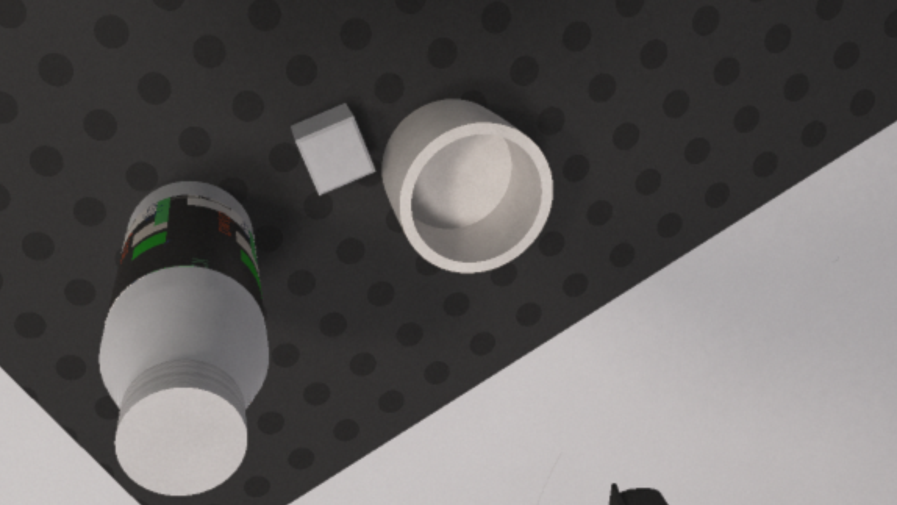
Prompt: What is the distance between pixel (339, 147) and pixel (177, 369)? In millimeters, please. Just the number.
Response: 114

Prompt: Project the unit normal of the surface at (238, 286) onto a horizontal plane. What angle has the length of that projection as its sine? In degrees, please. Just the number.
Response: 90

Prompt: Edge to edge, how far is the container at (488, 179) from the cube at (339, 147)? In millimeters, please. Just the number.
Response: 5

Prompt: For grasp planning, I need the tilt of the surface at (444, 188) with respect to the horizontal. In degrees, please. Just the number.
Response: 0

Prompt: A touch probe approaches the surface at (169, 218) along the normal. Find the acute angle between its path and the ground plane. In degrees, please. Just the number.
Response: 0

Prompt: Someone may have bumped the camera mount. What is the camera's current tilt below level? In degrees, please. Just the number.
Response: 63

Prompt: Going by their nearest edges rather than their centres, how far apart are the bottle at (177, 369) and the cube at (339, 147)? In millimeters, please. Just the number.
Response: 27

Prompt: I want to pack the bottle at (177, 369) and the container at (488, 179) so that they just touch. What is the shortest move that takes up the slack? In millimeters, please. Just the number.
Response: 50

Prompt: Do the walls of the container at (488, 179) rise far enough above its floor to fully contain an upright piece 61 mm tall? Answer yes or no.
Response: no

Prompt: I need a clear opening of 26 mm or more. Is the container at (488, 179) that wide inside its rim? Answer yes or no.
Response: yes

